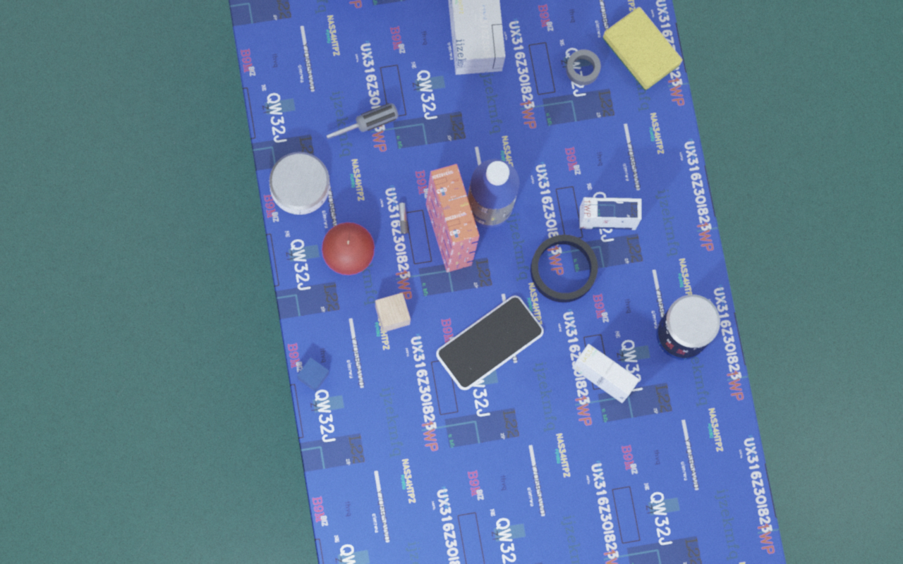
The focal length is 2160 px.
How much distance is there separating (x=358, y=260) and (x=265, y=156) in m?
0.221

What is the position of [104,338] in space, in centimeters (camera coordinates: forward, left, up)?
(394.3, 63.3, -10.2)

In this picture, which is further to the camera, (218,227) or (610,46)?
(218,227)

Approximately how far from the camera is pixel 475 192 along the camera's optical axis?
2.965 meters

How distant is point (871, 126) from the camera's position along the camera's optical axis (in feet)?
13.430

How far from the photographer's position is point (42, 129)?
13.184 ft

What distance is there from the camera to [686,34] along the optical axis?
411.4 centimetres

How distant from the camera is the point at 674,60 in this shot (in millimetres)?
3129

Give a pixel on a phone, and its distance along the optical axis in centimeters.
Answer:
(489, 342), 305.0 centimeters

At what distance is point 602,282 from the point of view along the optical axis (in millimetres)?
3084

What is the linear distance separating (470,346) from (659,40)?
1.729 ft

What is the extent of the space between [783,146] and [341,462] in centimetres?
141.4

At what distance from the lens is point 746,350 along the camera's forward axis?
13.100 ft

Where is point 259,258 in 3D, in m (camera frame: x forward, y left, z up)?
(3.987, 0.355, 0.044)

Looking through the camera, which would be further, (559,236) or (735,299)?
(735,299)

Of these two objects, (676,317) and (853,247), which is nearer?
(676,317)

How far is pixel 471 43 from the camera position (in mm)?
3076

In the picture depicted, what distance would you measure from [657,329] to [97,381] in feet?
4.196
